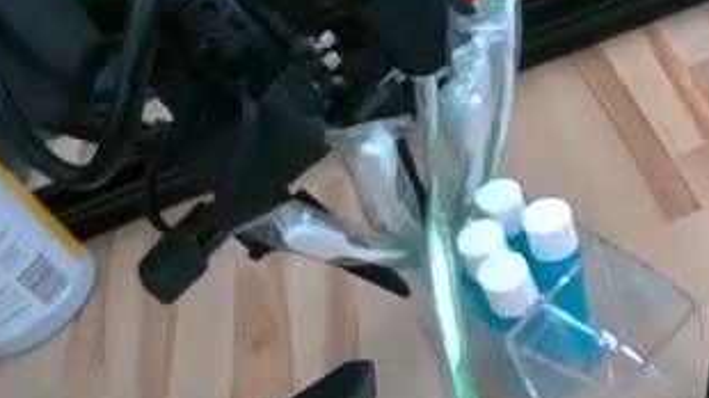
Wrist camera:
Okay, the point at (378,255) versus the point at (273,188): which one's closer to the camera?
Going with the point at (273,188).
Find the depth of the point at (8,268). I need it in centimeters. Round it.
55 cm from the camera.
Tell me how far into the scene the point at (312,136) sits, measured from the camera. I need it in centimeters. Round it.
It's about 27 cm away.
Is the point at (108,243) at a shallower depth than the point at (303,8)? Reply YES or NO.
NO
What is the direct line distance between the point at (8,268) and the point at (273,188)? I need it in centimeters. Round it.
Estimated: 33 cm.
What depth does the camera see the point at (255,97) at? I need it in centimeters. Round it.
Estimated at 27 cm.
